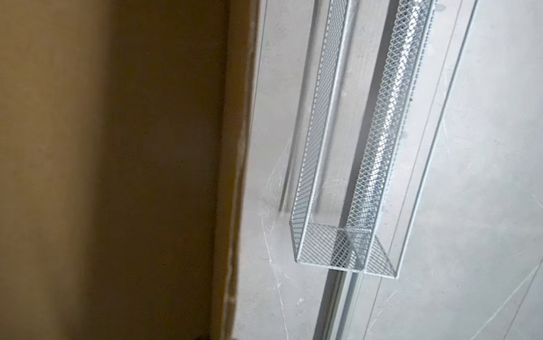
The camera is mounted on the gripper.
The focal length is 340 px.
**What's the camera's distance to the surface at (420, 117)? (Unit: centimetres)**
54.8 centimetres

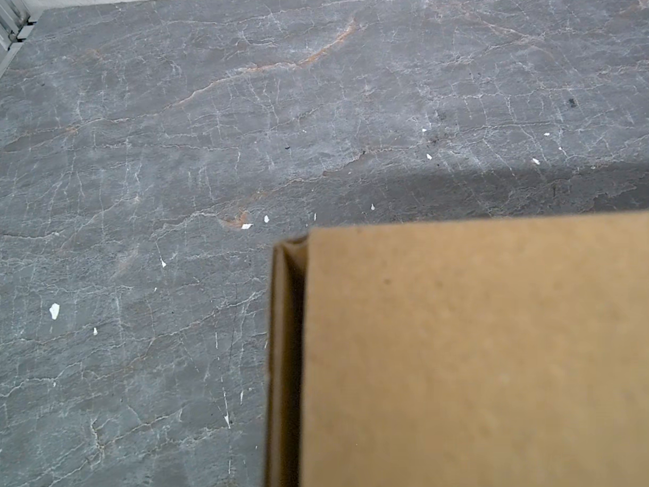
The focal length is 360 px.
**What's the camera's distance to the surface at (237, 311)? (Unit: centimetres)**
21.5 centimetres

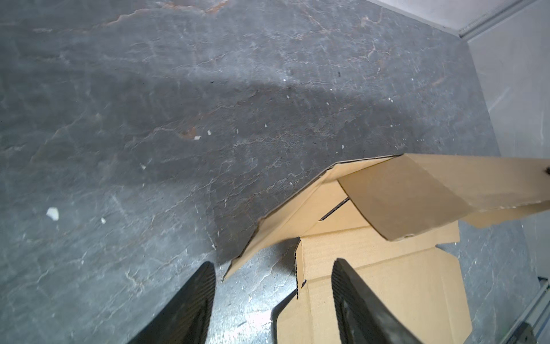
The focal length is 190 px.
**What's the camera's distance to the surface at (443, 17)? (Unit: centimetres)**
54.4 centimetres

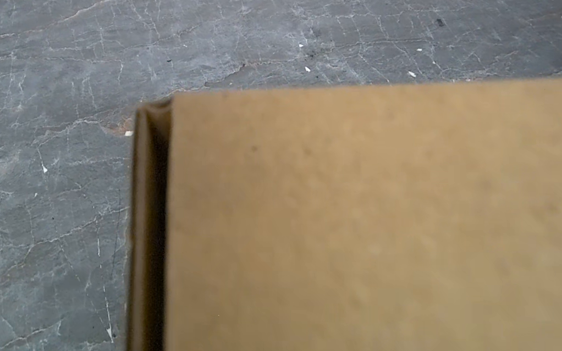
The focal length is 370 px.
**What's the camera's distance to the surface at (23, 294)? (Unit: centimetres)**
17.7 centimetres

